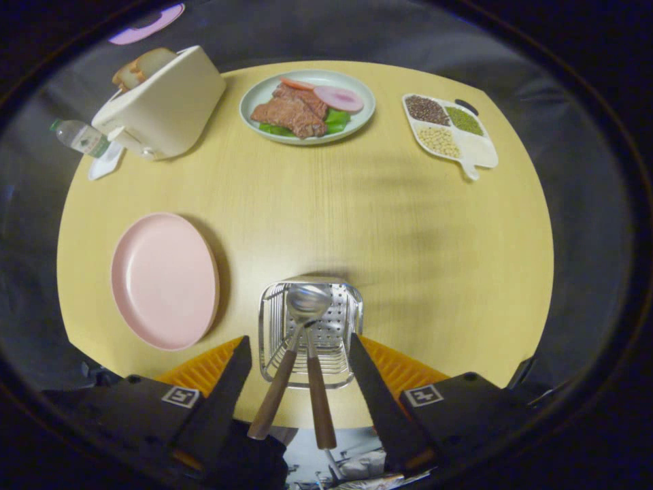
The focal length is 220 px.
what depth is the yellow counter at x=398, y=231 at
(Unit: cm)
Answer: 26.4 cm
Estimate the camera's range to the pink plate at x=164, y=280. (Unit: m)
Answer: 0.252 m
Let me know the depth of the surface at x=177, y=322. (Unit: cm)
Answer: 24.3 cm
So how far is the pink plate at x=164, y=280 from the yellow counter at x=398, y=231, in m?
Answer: 0.324 m
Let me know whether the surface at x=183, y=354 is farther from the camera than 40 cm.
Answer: no
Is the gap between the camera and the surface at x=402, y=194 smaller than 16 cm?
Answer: no
